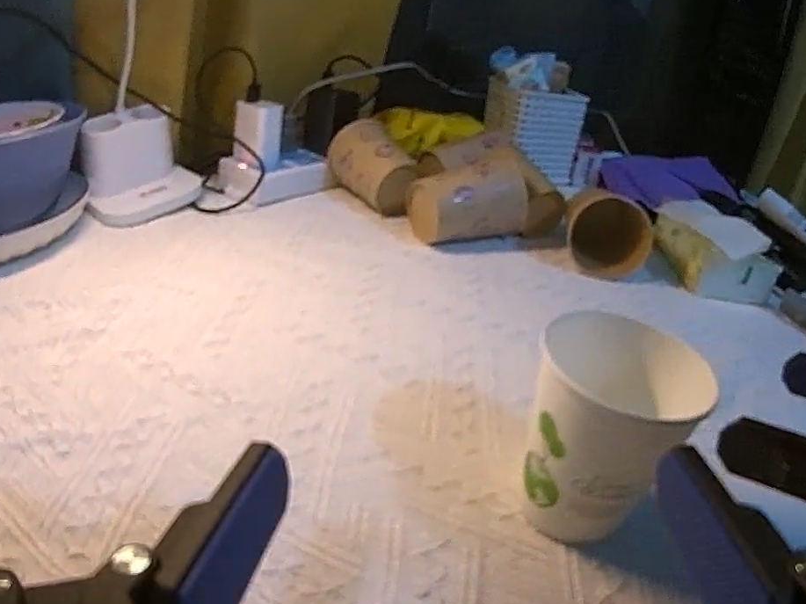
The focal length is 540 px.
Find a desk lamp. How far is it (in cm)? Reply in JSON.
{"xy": [127, 145], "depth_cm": 37.8}
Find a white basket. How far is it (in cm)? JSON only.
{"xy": [542, 121], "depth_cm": 60.0}
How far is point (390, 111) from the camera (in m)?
0.581
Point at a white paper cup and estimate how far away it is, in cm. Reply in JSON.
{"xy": [626, 391], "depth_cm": 23.1}
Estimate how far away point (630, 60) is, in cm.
98.8
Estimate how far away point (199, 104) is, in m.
0.442
